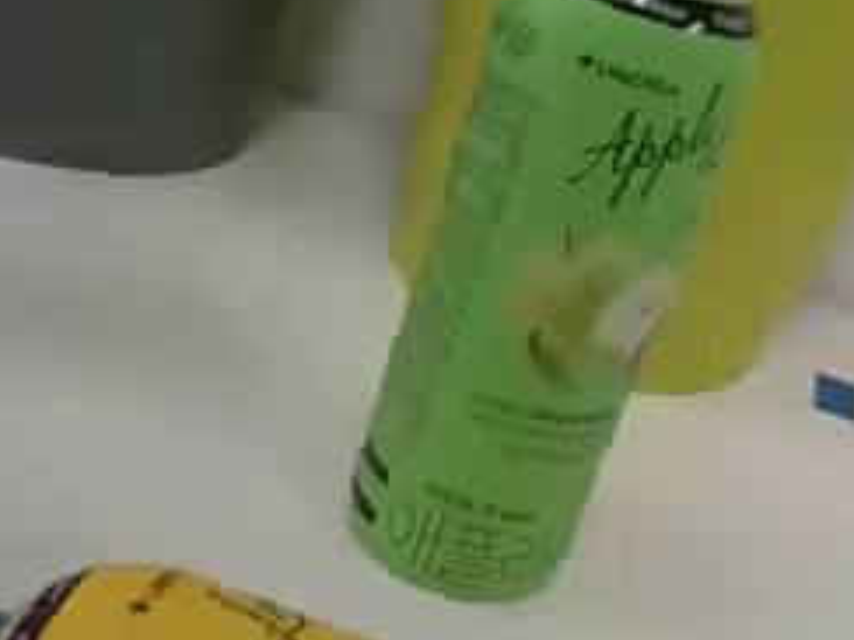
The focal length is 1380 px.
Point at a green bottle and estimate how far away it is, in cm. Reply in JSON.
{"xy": [603, 113], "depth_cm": 30.4}
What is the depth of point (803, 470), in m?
0.498
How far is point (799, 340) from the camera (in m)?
0.607
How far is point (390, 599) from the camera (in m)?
0.361
